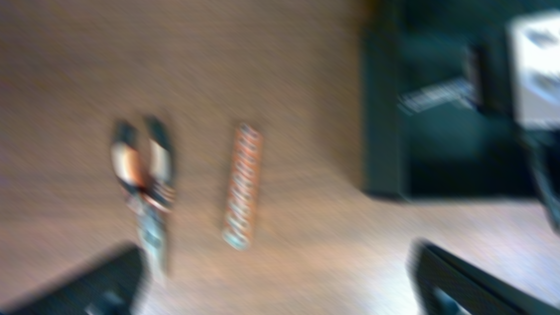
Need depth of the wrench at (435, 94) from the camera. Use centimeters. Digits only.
31.0

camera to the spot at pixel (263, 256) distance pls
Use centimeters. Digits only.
29.8

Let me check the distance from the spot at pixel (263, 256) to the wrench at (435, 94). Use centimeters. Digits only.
25.6

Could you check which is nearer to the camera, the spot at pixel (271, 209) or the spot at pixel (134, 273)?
spot at pixel (134, 273)

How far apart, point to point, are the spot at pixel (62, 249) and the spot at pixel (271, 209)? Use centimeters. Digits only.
21.9

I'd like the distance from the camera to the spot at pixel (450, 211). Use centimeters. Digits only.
31.0

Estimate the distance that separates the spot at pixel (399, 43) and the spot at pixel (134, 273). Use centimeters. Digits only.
24.6

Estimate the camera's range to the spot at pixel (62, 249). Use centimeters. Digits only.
29.0

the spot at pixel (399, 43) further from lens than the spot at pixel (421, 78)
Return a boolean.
False

